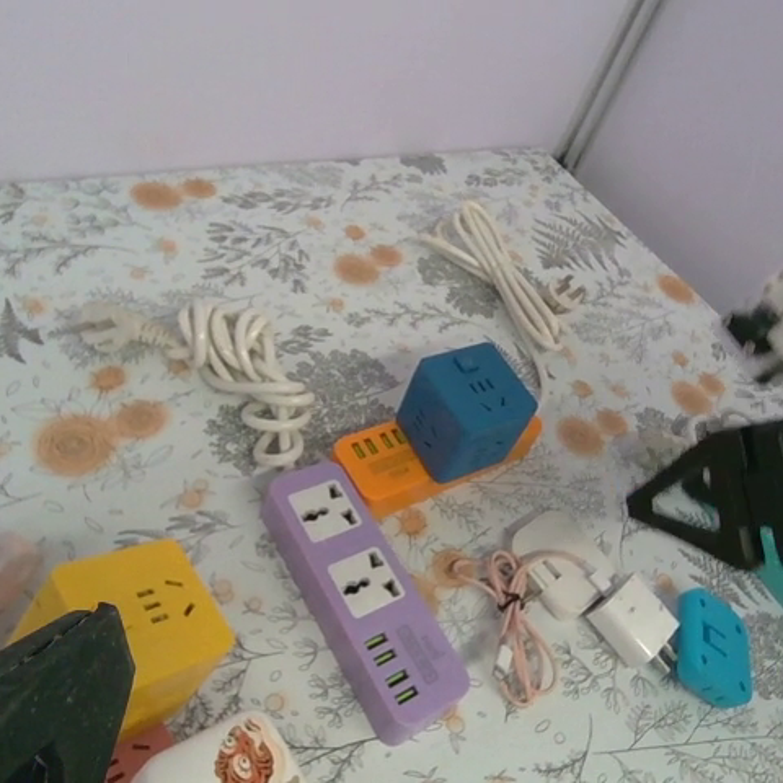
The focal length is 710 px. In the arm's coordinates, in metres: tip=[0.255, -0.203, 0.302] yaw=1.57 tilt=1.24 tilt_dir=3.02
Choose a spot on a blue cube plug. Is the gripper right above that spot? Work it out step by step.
Blue cube plug: pixel (468, 406)
Where the gripper would land: below the image
Error right in the image ≈ 0.081 m
Error up in the image ≈ 0.246 m
Image right, in the arm's axes = (cos(yaw), sin(yaw)) = (cos(1.57), sin(1.57)) = (0.001, 1.000)
Image up, in the arm's axes = (-sin(yaw), cos(yaw)) = (-1.000, 0.001)
Move = error right × image right + error up × image up = 0.081 × (0.001, 1.000) + 0.246 × (-1.000, 0.001) = (-0.246, 0.081) m
Goal = tip + move = (0.255, -0.203) + (-0.246, 0.081) = (0.009, -0.122) m
Distance to move = √((-0.246)² + 0.081²) = 0.259 m
Lined up (within 0.02 m)? 0.259 ≥ 0.02, so no
